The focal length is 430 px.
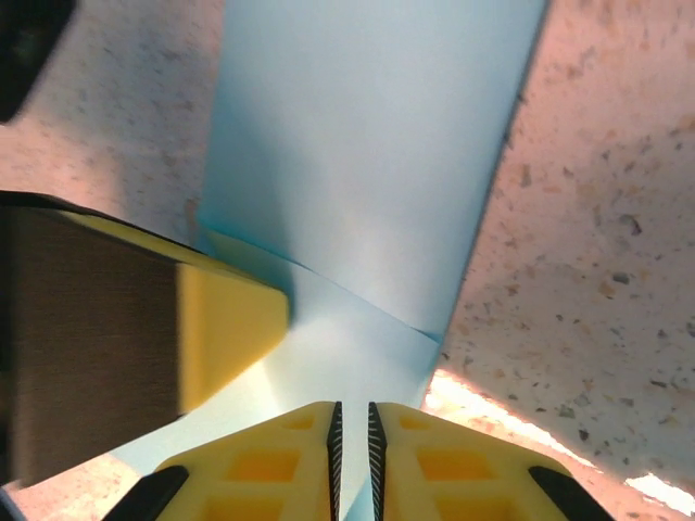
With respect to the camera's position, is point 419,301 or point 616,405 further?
point 419,301

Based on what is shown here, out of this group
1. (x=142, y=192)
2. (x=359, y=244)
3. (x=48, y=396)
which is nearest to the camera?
(x=48, y=396)

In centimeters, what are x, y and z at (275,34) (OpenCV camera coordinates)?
(-2.1, -6.6, 12.1)

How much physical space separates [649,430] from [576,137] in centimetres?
6.1

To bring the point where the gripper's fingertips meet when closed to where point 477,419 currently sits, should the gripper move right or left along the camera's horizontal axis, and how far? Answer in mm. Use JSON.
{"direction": "right", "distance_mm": 30}

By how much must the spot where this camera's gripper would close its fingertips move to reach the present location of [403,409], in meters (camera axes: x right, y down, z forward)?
(0.009, -0.006, -0.010)

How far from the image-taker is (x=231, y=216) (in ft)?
0.464

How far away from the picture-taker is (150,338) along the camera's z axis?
3.71 inches

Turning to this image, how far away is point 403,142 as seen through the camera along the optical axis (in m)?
0.104

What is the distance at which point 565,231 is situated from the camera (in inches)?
3.45

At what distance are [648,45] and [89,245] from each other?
115 millimetres

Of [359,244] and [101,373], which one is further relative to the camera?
[359,244]

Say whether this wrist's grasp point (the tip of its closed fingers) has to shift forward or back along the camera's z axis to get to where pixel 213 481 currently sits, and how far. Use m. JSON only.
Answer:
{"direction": "back", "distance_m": 0.034}

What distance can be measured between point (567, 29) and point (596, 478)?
93mm

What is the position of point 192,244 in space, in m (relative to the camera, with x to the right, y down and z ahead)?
(-0.057, -0.007, 0.154)

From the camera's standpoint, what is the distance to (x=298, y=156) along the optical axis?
0.123 m

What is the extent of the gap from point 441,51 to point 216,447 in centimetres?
9.3

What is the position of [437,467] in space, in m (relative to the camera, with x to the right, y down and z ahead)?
(0.014, 0.033, 0.069)

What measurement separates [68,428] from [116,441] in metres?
0.010

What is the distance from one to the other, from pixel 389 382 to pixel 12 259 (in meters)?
0.091

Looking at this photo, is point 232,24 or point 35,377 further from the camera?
point 232,24

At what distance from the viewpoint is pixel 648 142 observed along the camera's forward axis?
0.255ft

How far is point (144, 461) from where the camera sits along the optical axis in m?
0.198

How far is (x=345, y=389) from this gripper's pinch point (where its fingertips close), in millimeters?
33

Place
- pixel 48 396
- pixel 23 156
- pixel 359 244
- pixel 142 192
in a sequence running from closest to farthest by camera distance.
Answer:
pixel 48 396, pixel 359 244, pixel 142 192, pixel 23 156

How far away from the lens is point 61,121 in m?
0.194

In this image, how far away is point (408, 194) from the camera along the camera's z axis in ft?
0.346
